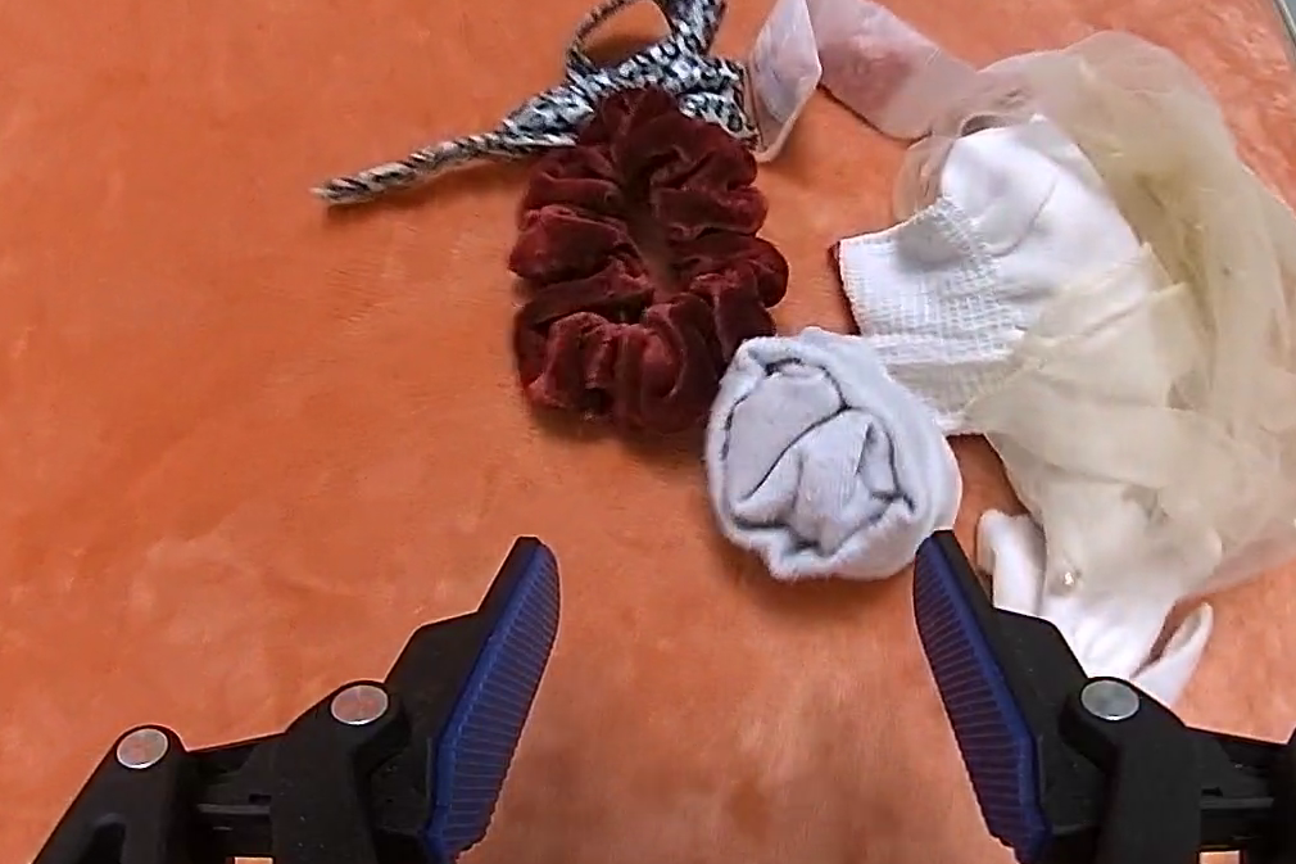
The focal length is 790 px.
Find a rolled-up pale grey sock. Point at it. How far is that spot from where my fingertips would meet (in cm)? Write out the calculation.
Where the fingertips would meet: at (731, 545), depth ~ 13.1 cm
Rolled-up pale grey sock: at (827, 465), depth ~ 15.2 cm
Ahead = object depth - fingertip depth = 15.2 - 13.1 = 2.1 cm
Right of the fingertips ~ 1.9 cm
Down from the fingertips ~ -1.0 cm
Straight-line distance = sqrt(ahead**2 + right**2 + down**2) = sqrt(2.1**2 + 1.9**2 + (-1.0)**2) = 3.0 cm
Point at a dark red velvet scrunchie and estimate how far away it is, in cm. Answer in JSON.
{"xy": [647, 292], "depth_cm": 19.2}
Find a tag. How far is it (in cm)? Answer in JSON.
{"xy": [833, 48], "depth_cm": 23.6}
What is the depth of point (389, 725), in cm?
7.1
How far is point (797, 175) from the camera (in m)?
0.235
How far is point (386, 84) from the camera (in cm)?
21.6
